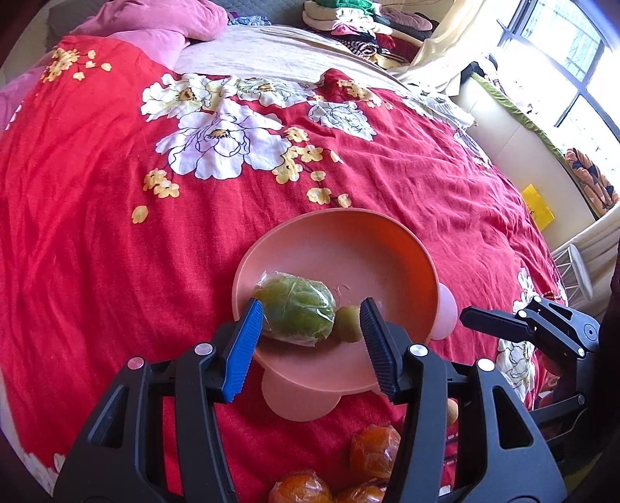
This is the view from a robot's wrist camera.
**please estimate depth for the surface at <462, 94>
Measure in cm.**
around 128.3 cm

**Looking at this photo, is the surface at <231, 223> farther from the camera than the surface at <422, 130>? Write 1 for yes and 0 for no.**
0

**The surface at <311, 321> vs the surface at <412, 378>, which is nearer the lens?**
the surface at <412, 378>

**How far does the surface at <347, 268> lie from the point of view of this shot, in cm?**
around 18.8 cm

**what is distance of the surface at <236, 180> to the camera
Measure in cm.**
around 20.4 cm

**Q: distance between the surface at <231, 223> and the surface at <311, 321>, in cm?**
around 9.9 cm

